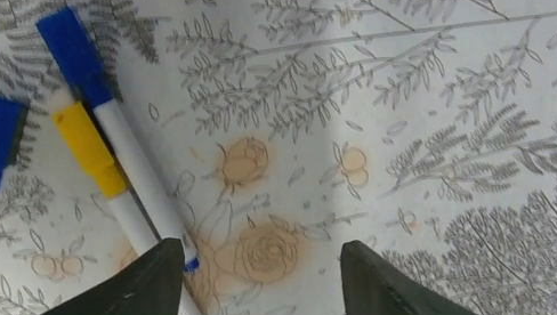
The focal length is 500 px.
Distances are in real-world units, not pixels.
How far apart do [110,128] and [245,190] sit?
0.187ft

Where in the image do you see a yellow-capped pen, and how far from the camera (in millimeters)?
(116, 196), 179 millimeters

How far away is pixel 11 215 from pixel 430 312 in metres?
0.158

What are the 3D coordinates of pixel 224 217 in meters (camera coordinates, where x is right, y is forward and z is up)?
(-0.022, 0.198, -0.024)

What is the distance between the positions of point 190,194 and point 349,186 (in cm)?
6.5

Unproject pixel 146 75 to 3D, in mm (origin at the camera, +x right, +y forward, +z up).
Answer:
(-49, 183, 30)

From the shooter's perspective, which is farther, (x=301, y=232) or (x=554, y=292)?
(x=554, y=292)

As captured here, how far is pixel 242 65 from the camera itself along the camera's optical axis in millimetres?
189

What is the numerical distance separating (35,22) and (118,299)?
121mm

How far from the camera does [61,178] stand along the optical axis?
0.183 metres

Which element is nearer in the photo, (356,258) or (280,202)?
(356,258)

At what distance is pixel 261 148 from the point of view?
0.641ft

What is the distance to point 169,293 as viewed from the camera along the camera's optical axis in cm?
12.3

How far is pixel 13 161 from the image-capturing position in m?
0.178

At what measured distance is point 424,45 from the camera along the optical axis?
0.659 feet

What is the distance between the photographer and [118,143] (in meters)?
0.177

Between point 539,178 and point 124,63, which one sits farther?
point 539,178

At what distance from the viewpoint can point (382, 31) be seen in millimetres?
197
